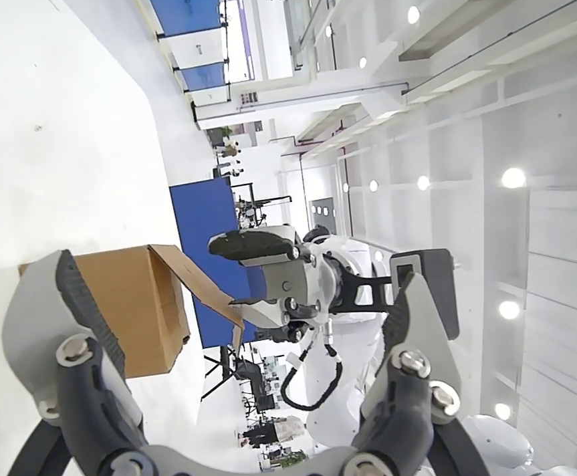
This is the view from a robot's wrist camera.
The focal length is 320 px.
[INFO] z offset the spot at 111,1 from the spot at 14,356 (cm): 274.8
[INFO] further back: the spot at 138,164 or the carton near 139,307: spot at 138,164
[INFO] real distance the carton near 139,307 to the spot at 73,332 (cm): 11.0
[INFO] the spot at 73,332 camera depth (cm): 7.3
